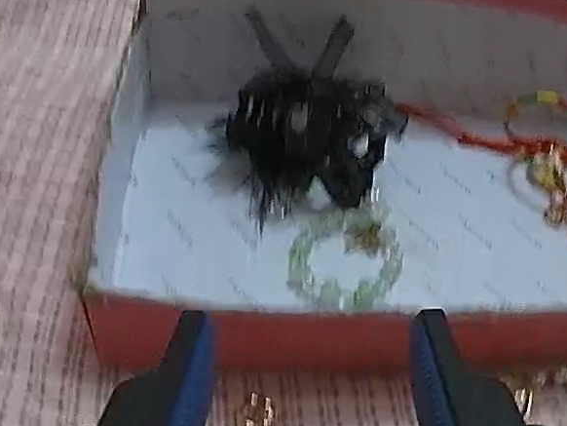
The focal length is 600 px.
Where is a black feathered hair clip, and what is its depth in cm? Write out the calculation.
Location: (302, 127)
Endpoints: (254, 10), (350, 207)
Span in the image = √((350 − 254)² + (207 − 10)²) = 219 px
Real span ≈ 9.8 cm
Depth = focal length × real span / span in the image = 600 × 9.8 / 219 = 26.8 cm
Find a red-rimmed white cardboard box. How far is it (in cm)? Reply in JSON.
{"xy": [453, 43], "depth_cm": 28.9}
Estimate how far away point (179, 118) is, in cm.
28.9
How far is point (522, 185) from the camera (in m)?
0.284
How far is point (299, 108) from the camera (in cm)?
24.8
